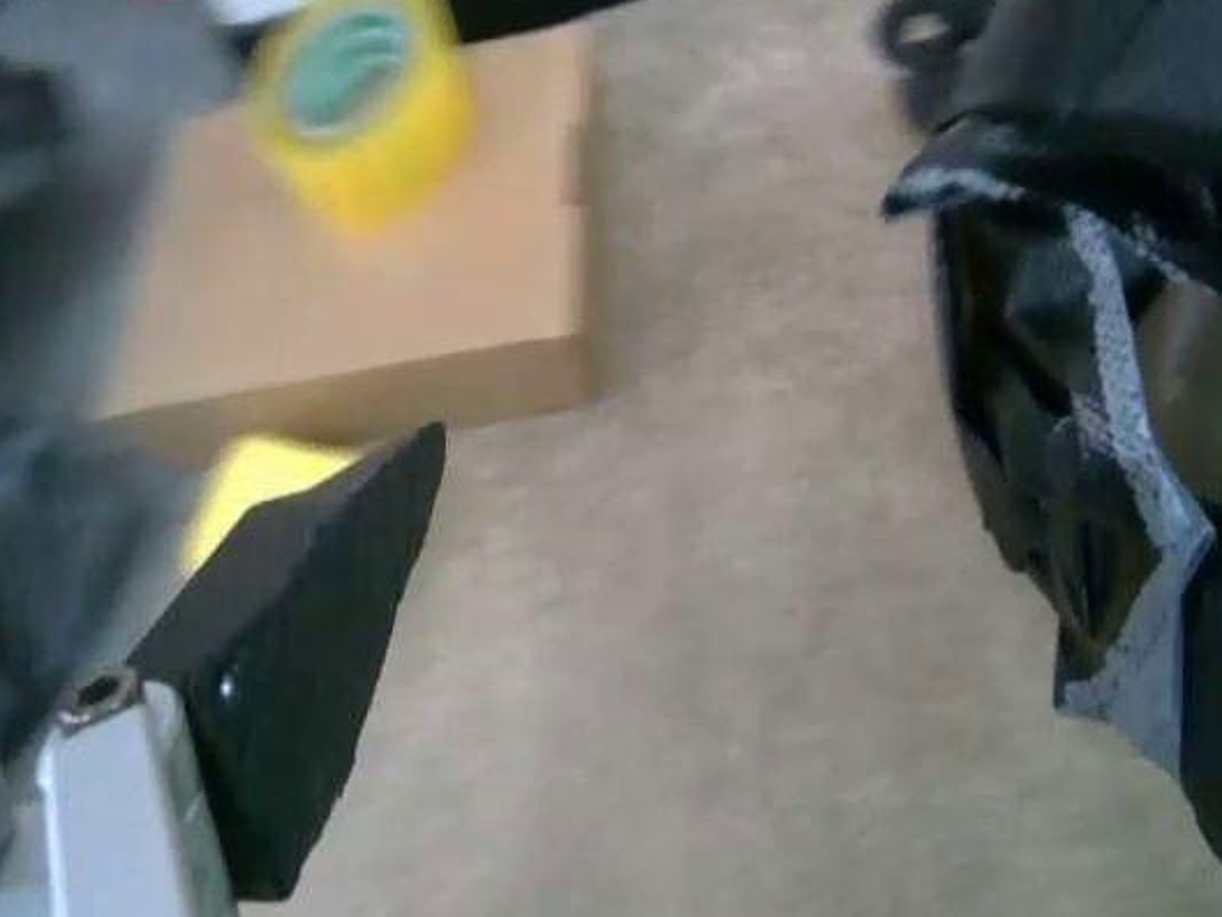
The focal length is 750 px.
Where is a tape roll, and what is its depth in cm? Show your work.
Location: (345, 75)
Opposite edges: (301, 14), (439, 178)
Size in pixels = sqrt((439 - 301)^2 + (178 - 14)^2) = 214 px
True size: about 12.7 cm
Depth = focal length * true size / size in pixels = 750 * 12.7 / 214 = 44.5 cm
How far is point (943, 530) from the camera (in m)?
0.380
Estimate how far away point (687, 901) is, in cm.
33.8
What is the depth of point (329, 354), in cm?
42.1
